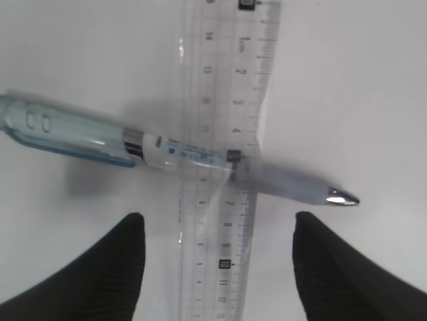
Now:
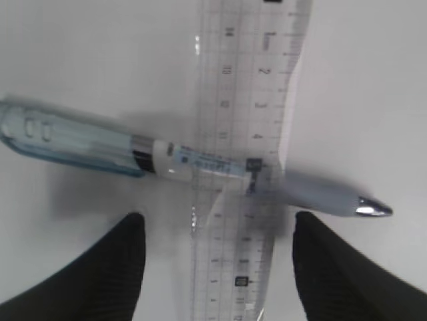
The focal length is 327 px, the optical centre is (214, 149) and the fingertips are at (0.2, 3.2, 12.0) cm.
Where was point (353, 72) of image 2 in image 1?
[320, 74]
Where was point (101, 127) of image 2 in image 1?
[95, 121]
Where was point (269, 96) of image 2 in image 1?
[245, 94]
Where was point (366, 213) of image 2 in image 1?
[336, 202]
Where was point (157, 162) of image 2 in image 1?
[147, 153]
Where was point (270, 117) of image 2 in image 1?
[246, 113]
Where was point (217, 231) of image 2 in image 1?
[201, 217]
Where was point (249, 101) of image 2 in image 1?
[228, 98]
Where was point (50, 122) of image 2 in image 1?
[49, 115]
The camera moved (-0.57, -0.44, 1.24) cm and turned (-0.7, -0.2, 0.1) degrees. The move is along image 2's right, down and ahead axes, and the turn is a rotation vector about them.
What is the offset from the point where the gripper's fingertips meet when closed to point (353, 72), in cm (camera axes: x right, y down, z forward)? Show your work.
In image 1: (320, 74)
Lens distortion: small
Corrected for the turn = (320, 74) rotated by (0.7, 0.2, -0.1) degrees = (321, 70)
Shift in x = 321 − 353 = -32 px
Pixels from centre = 321 − 214 = 107 px
Depth = (focal length × move right − pixels from centre × move ahead) / shift = (327 × (-0.57) − 107 × 1.24) / (-32) = (-186.39 − 132.68) / (-32) = -319.07 / (-32) = 10.0 cm
Right of the camera = (x − centre x) × depth / focal length = (353 − 214) × 10.0 / 327 = 4.3 cm
Down from the camera = (y − centre y) × depth / focal length = (72 − 149) × 10.0 / 327 = -2.4 cm
Offset = (right, down, depth) − fingertips = (4.3, -2.4, 10.0) − (0.2, 3.2, 12.0) = (4.1, -5.6, -2.0) cm
Between the fingers? no
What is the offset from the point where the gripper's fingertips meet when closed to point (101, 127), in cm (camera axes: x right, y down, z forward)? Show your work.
In image 1: (95, 121)
Lens distortion: small
Corrected for the turn = (95, 121) rotated by (0.7, 0.2, -0.1) degrees = (96, 117)
Shift in y = 117 − 127 = -10 px
Pixels from centre = 117 − 149 = -32 px
Depth = (focal length × move down − pixels from centre × move ahead) / shift = (327 × (-0.44) − (-32) × 1.24) / (-10) = (-143.88 − (-39.68)) / (-10) = -104.2 / (-10) = 10.4 cm
Right of the camera = (x − centre x) × depth / focal length = (101 − 214) × 10.4 / 327 = -3.6 cm
Down from the camera = (y − centre y) × depth / focal length = (127 − 149) × 10.4 / 327 = -0.7 cm
Offset = (right, down, depth) − fingertips = (-3.6, -0.7, 10.4) − (0.2, 3.2, 12.0) = (-3.8, -3.9, -1.6) cm
Between the fingers? no
